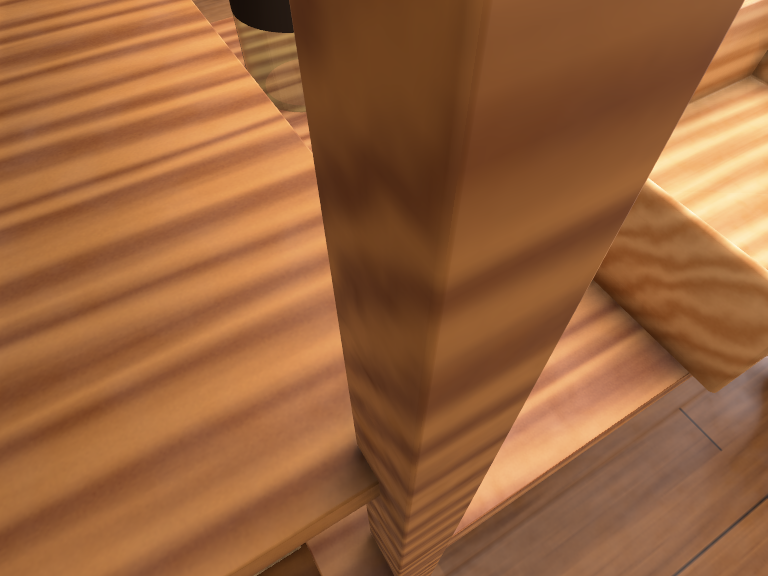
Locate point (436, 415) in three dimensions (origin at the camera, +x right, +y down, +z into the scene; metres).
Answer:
(0.014, 0.034, 0.136)

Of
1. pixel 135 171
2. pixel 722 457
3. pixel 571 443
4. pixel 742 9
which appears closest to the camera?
pixel 135 171

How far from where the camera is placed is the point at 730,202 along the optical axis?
0.689 meters

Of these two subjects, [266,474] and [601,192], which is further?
[266,474]

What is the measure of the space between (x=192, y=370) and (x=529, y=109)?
276mm

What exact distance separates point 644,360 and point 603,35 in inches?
22.72

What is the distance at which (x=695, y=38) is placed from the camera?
0.071 meters

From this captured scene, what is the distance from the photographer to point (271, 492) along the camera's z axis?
0.256m

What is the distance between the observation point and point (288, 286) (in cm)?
33.1

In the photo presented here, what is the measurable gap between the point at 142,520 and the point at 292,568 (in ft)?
1.283

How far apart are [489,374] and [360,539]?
0.387 metres

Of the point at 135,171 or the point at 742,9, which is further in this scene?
the point at 742,9

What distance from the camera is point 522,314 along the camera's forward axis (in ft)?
0.376

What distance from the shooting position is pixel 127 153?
0.409 meters

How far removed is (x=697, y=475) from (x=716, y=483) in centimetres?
4.4

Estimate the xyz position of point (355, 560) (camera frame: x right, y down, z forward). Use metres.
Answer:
(-0.025, 0.241, 0.449)

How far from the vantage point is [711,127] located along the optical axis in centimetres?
78.0

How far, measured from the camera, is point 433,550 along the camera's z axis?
39.8cm

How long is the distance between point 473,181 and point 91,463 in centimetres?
27.8

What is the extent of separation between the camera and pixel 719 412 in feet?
4.391

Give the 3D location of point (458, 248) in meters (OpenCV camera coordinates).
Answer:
(0.011, -0.006, 0.078)

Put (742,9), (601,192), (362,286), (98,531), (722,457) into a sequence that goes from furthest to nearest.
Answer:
(722,457) > (742,9) > (98,531) > (362,286) > (601,192)

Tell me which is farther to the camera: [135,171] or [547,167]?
[135,171]
